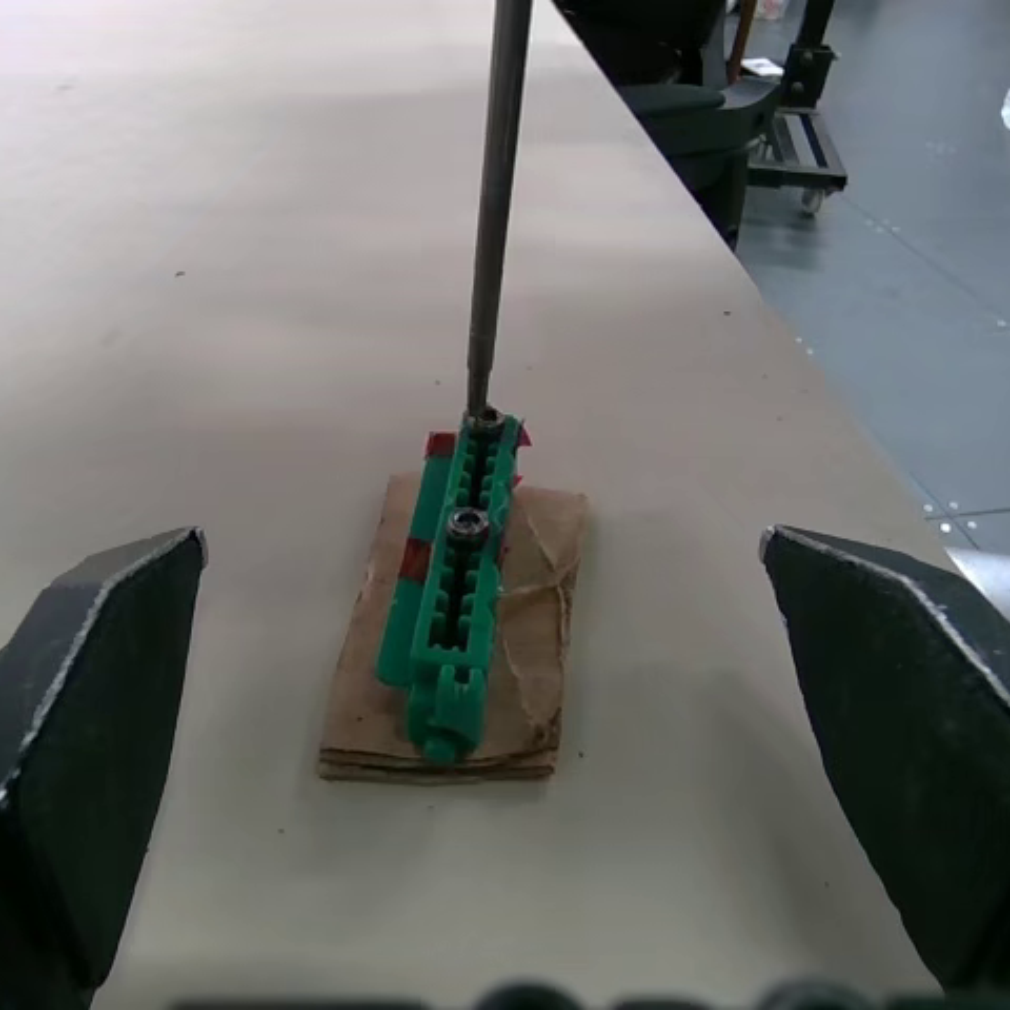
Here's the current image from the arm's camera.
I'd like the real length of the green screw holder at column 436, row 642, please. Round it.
4 cm.
